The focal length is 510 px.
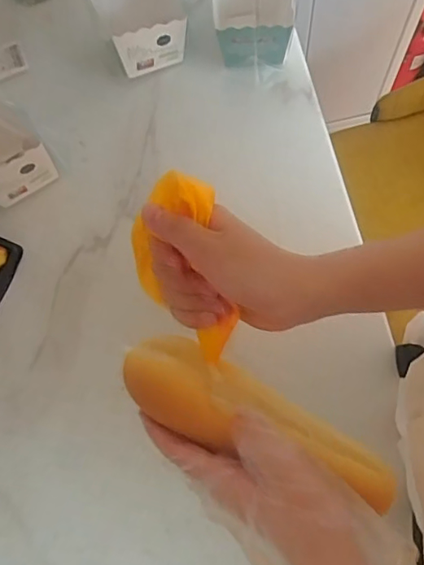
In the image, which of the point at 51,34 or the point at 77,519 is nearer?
the point at 77,519

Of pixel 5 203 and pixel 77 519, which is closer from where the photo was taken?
pixel 77 519

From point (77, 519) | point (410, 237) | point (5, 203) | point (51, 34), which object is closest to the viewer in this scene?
point (410, 237)

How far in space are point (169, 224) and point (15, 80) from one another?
461mm

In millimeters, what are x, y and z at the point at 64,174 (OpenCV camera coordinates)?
(-173, -129, 615)

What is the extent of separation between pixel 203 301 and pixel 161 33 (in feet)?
1.32

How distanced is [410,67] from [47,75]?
37.18 inches

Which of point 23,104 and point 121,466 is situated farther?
point 23,104

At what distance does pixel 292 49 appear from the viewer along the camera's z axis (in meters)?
0.64

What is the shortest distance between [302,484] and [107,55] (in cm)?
56.7

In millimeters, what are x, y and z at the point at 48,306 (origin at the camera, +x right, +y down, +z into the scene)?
(-178, 24, 580)

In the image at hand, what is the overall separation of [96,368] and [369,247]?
0.35 metres

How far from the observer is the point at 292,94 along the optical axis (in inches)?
24.26

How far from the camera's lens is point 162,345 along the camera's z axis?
335 mm

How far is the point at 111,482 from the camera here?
542mm

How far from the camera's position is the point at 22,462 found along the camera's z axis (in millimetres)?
551

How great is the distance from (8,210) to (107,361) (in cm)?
21.4

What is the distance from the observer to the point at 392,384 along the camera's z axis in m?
0.54

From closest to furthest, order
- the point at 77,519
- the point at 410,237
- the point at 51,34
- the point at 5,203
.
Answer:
the point at 410,237
the point at 77,519
the point at 5,203
the point at 51,34

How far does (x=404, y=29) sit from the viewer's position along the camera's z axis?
1131 millimetres

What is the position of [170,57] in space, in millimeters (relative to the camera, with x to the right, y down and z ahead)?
(-50, -278, 625)

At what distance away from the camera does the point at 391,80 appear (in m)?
1.25

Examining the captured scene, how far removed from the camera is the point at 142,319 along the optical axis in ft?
1.87
